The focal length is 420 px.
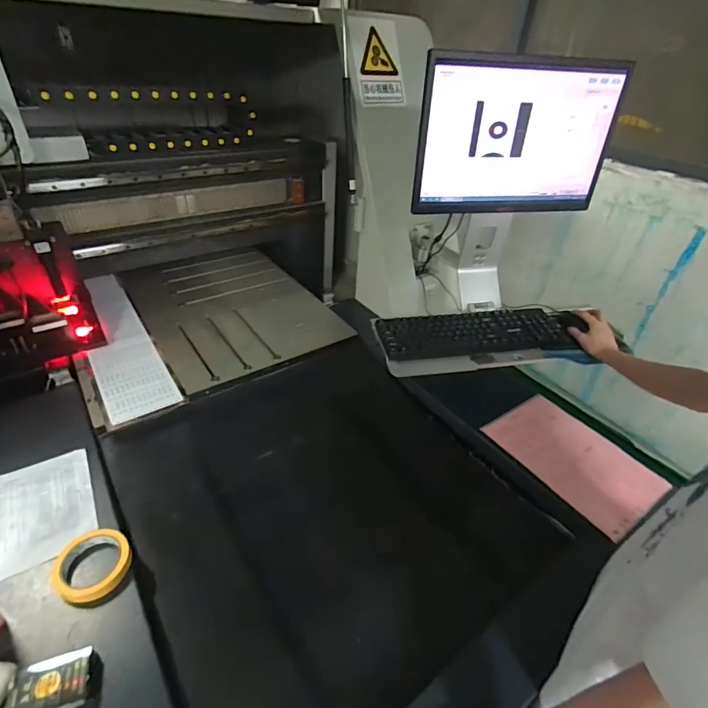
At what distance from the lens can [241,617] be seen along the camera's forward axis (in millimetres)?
631

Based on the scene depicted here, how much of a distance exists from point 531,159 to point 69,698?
1166mm

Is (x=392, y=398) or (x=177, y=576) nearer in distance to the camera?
(x=177, y=576)

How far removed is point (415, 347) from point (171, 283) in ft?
2.482

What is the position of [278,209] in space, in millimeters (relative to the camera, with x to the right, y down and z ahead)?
(-244, -467, 1349)

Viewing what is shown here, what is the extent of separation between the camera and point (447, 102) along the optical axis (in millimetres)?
801

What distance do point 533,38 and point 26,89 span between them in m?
1.747

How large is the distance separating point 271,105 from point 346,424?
3.805ft

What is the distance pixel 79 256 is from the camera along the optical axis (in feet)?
3.475

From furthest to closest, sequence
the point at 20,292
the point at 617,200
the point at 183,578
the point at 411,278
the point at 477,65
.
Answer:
the point at 617,200 > the point at 411,278 > the point at 20,292 > the point at 477,65 > the point at 183,578

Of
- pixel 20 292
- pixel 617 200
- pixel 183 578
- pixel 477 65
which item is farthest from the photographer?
pixel 617 200

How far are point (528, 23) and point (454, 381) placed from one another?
165.0 cm

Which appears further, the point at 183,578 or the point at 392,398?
the point at 392,398

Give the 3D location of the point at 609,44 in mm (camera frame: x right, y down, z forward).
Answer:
(930, -1126, 1525)

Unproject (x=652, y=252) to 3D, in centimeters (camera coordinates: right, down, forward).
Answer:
(108.6, -36.8, 152.3)

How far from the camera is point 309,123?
59.20 inches

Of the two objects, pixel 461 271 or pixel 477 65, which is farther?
pixel 461 271

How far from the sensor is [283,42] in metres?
1.336

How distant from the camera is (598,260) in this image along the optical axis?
1.675 meters

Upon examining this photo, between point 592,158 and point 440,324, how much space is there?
487 mm

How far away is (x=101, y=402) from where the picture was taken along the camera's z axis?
34.60 inches

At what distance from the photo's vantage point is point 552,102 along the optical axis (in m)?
0.850

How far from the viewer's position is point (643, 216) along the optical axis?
4.892 feet
